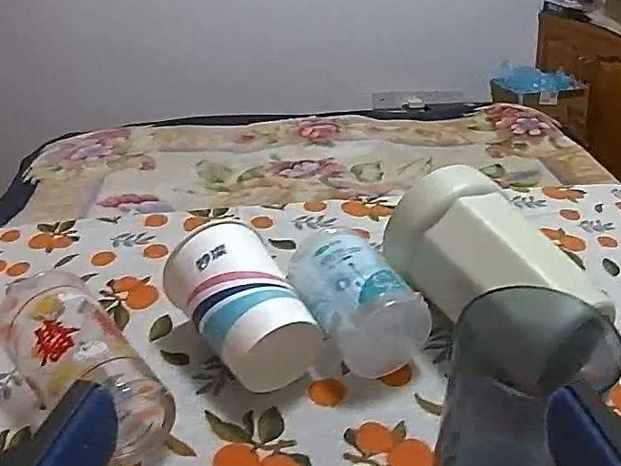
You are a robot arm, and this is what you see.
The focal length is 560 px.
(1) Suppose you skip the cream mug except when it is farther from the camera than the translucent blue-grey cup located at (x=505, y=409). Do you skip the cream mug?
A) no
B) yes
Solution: A)
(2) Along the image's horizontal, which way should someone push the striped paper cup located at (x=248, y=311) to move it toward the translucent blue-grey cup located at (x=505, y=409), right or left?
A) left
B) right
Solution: B)
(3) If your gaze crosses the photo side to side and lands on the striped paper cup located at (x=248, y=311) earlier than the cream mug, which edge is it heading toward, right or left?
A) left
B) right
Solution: B)
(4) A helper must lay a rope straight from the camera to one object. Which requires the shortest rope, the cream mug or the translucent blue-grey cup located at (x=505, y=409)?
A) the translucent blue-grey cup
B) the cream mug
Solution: A)
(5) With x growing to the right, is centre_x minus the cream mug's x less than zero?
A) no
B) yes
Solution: B)
